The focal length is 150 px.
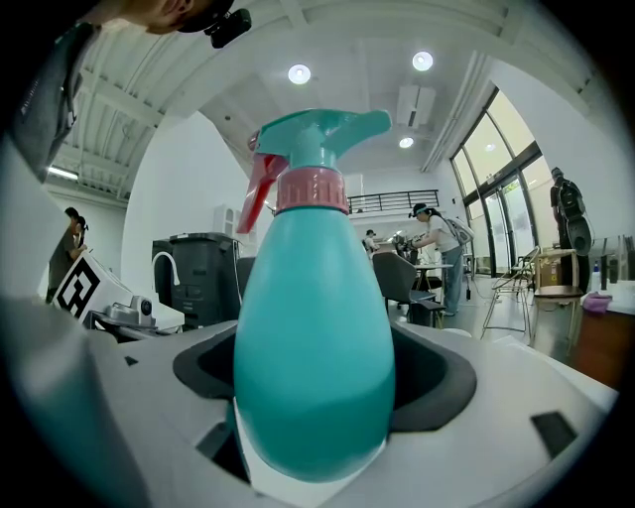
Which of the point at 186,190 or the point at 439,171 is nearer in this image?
the point at 186,190

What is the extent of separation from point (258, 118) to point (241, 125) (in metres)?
0.694

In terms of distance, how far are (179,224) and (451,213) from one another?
7.529m

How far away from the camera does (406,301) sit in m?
1.011

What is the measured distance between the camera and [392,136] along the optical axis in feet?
15.157

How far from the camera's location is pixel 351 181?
267.24 inches

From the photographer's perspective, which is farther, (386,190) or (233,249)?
(386,190)

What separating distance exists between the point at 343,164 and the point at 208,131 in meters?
5.624

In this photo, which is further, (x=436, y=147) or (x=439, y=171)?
(x=439, y=171)

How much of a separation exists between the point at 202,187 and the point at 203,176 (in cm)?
21.6

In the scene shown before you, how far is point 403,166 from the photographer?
572.5 cm

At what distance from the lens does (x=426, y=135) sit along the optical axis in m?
4.006

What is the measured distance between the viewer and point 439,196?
5072 mm

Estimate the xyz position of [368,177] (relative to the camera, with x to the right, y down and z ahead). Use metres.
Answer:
(2.357, -3.317, 6.265)

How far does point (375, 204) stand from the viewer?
6084mm

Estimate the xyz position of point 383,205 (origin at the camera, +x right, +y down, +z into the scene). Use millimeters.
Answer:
(2835, -1868, 5956)

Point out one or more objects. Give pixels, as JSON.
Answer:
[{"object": "teal spray bottle", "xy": [316, 326]}]

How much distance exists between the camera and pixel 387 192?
5896mm
